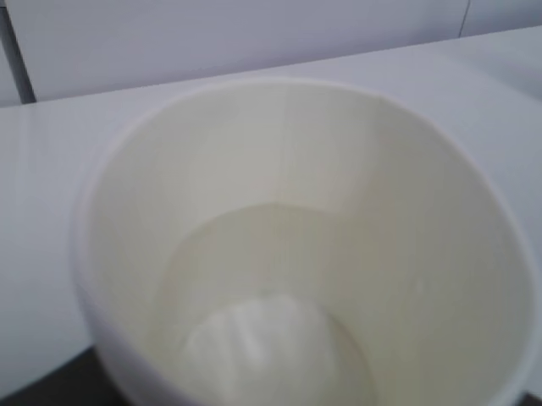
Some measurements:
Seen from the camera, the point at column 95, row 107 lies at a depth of 26.6 centimeters.
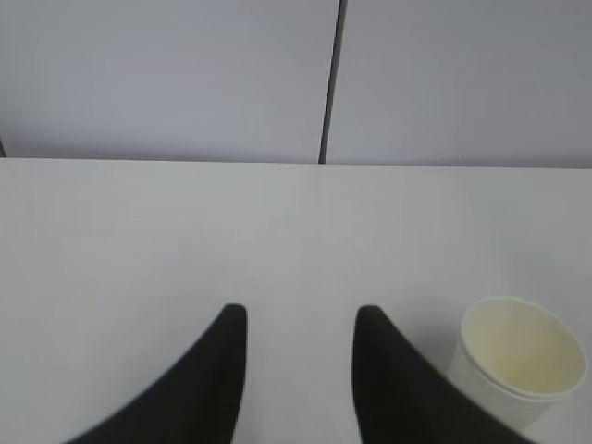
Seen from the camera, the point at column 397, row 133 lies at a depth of 56.2 centimeters.
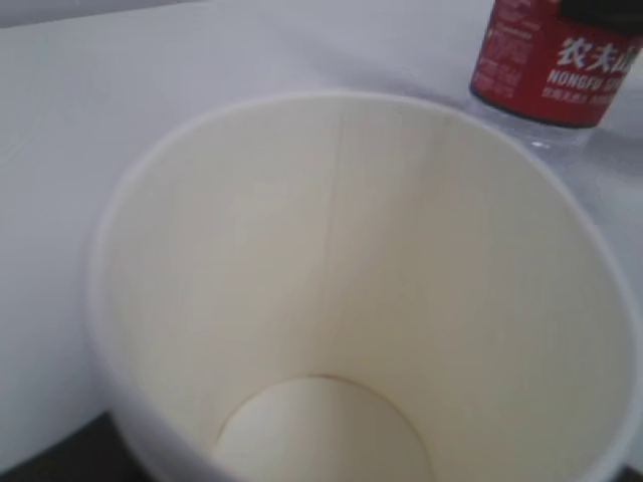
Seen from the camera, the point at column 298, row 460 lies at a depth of 13.5 centimeters.
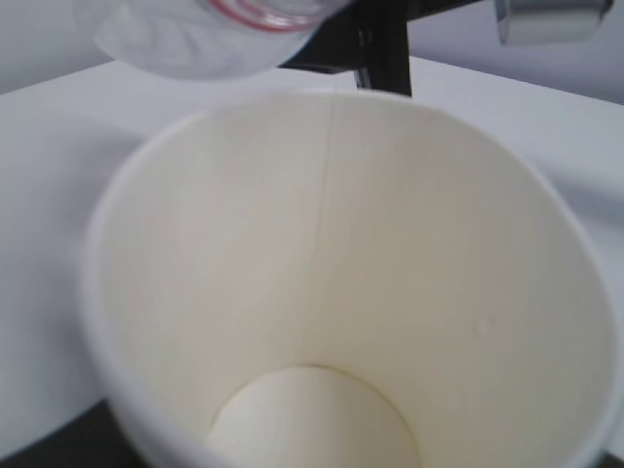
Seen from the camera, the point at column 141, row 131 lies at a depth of 35.2 centimeters.
